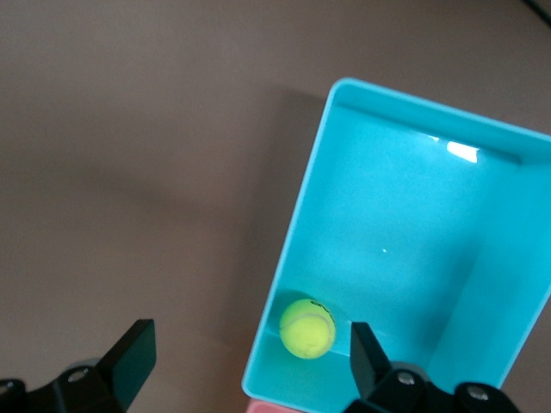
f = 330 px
Query: Distance between end-effector fingertips and the blue bin near (419, 232)?
Result: about 0.29 m
Query: Lateral offset, tool tip to the tennis ball near (306, 323)?
Result: right 0.04 m
Query: Robot self-check: advance 0.1 m in gripper direction; still short of the tennis ball near (306, 323)?
Result: yes
